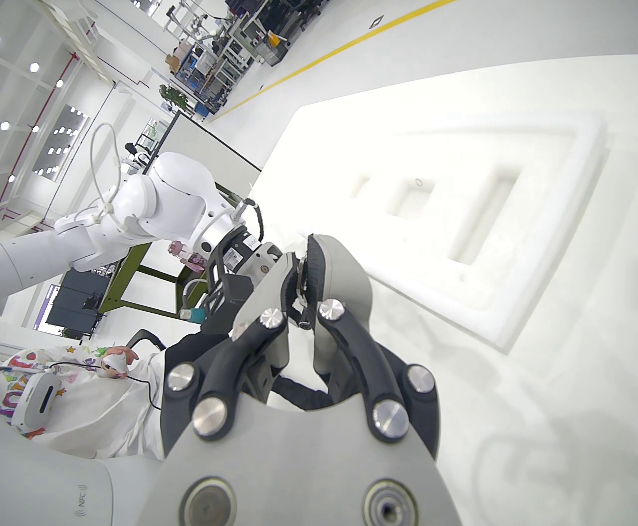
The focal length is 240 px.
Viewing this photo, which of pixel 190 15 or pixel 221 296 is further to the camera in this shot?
pixel 190 15

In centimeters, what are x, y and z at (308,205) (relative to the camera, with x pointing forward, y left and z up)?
(49.1, 0.5, 9.7)

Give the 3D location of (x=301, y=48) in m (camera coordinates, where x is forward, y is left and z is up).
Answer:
(3.058, 0.110, 2.716)

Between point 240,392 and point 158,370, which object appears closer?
point 240,392

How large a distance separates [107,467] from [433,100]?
725mm

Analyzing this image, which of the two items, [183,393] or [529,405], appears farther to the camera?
[529,405]

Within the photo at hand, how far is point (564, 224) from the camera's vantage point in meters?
0.17

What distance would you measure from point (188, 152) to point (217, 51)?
4.58 m

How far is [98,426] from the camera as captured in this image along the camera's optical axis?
2.041 ft

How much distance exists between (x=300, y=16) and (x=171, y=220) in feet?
15.00

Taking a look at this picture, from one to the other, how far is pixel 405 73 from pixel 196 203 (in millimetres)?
1685

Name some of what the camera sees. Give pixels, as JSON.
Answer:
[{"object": "key", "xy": [300, 294]}]

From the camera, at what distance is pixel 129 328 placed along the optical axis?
12.226 feet

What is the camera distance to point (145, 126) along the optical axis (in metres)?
5.30

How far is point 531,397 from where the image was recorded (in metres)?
0.17

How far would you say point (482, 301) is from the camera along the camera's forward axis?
18.9cm

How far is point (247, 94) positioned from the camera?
414.8 centimetres

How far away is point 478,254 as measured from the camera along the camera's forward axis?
20.9cm
